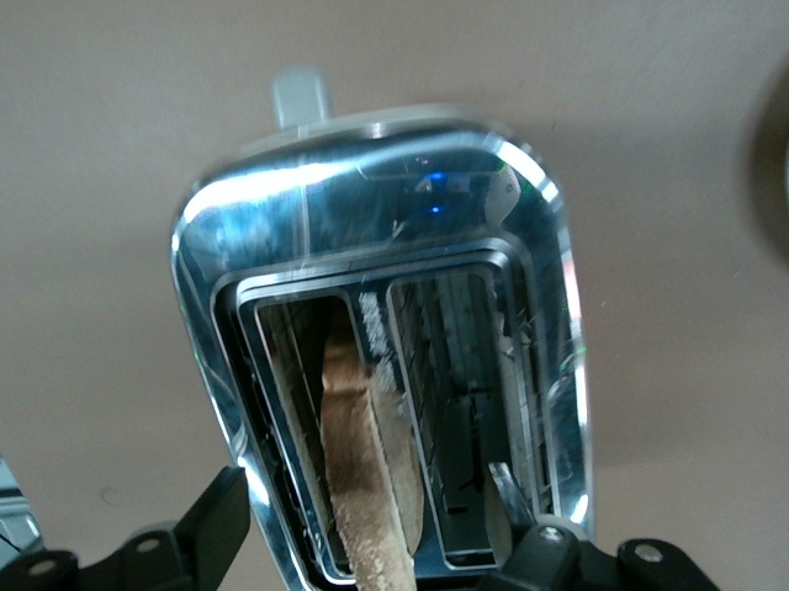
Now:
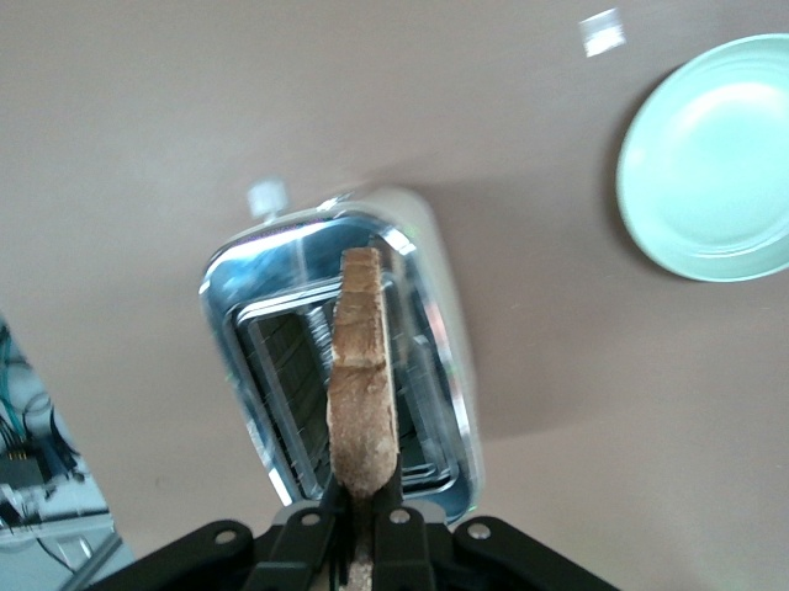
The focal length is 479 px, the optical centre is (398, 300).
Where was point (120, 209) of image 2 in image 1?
[63, 126]
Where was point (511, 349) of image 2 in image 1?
[585, 357]
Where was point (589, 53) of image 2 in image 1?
out of view
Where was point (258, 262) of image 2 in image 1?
[273, 207]
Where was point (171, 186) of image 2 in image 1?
[140, 98]
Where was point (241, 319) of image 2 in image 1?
[239, 299]
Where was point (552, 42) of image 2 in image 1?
out of view
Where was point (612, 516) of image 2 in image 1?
hidden
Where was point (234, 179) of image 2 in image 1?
[231, 94]
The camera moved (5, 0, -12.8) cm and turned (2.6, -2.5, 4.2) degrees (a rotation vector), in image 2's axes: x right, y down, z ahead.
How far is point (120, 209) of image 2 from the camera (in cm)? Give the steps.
Match in image 1: (63, 126)
Lens distortion: small
Without the rotation = (63, 126) rotated by (-2.6, 2.5, -4.2) degrees = (87, 178)
Shift in x = 87 - 120 = -33 px
Pixels from centre = 87 - 398 = -311 px
Depth = (focal length * move right - pixels from centre * move ahead) / shift = (479 * 5 - (-311) * (-12.8)) / (-33) = (2395 - 3980.8) / (-33) = -1585.8 / (-33) = 48.1 cm
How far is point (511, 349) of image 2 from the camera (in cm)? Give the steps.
Match in image 1: (585, 357)
Lens distortion: small
Without the rotation = (585, 357) rotated by (-2.6, 2.5, -4.2) degrees = (615, 365)
Shift in x = 615 - 511 = 104 px
Pixels from centre = 615 - 398 = 217 px
Depth = (focal length * move right - pixels from centre * move ahead) / shift = (479 * 5 - 217 * (-12.8)) / 104 = (2395 - (-2777.6)) / 104 = 5172.6 / 104 = 49.7 cm
